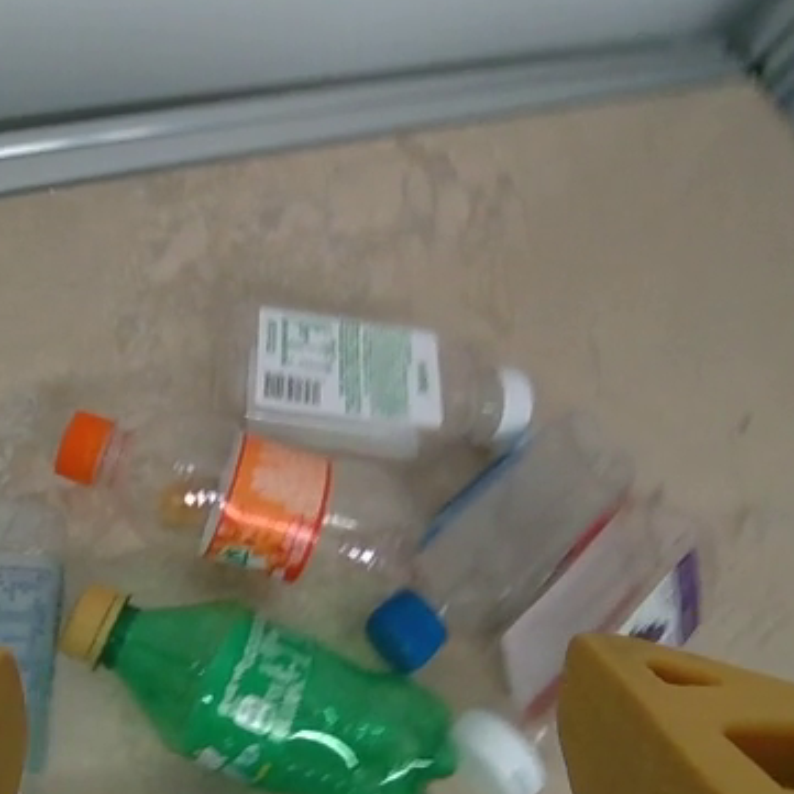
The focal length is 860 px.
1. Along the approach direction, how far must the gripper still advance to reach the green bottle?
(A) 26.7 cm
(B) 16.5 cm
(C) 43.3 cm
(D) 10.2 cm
B
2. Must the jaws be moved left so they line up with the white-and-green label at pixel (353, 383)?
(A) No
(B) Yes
A
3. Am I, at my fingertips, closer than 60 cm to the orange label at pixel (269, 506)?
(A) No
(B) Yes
B
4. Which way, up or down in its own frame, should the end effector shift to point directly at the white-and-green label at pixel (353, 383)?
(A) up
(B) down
B
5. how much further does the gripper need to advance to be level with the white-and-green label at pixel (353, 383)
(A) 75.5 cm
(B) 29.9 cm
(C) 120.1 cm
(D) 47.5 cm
B
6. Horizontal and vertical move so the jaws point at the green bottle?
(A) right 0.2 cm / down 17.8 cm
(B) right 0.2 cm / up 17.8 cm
A
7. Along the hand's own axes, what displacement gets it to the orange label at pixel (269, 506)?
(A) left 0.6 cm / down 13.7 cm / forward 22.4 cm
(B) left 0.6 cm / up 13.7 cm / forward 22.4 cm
A
